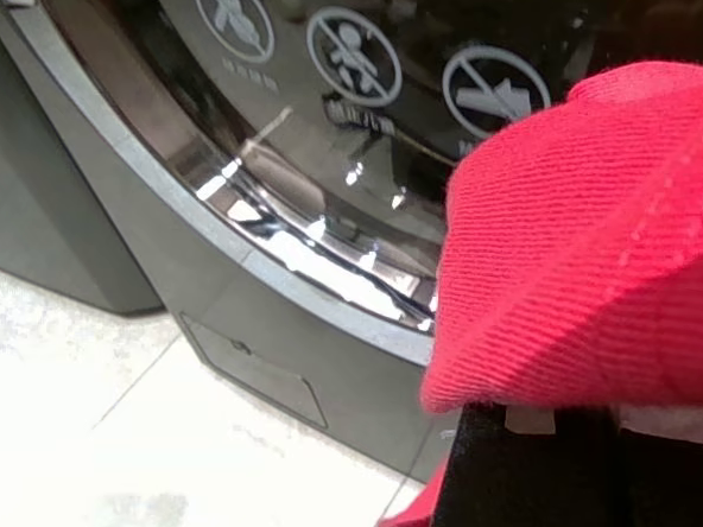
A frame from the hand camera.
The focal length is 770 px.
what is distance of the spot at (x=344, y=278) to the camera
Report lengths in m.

0.534 m.

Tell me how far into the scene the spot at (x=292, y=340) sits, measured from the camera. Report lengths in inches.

26.8 in.

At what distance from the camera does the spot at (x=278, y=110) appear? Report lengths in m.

0.448 m.

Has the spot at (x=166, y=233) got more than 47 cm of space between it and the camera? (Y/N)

Y.

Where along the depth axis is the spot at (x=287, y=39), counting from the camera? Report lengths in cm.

39.6 cm.

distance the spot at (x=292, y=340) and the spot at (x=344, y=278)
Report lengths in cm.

16.2 cm.

